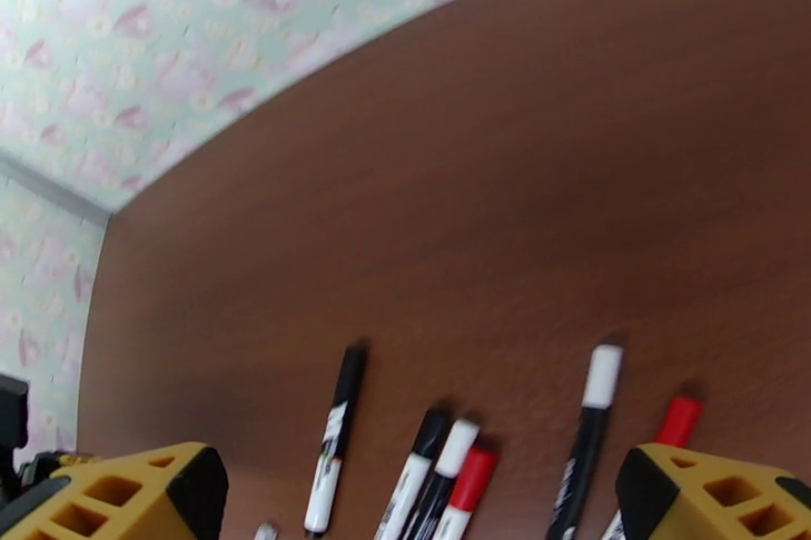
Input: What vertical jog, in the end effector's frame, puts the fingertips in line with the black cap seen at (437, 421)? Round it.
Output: Shift 13 centimeters down.
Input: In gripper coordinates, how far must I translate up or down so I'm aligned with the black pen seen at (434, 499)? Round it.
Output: Go 16 centimeters down.
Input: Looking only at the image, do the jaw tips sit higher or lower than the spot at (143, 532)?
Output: In the image, the jaw tips appear higher than the spot at (143, 532).
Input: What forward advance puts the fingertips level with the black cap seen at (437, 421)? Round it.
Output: Looks like 13 centimeters.
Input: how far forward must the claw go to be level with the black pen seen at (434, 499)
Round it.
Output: Close to 9 centimeters.
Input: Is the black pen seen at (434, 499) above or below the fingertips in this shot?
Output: In the shot, the black pen seen at (434, 499) is below the fingertips.
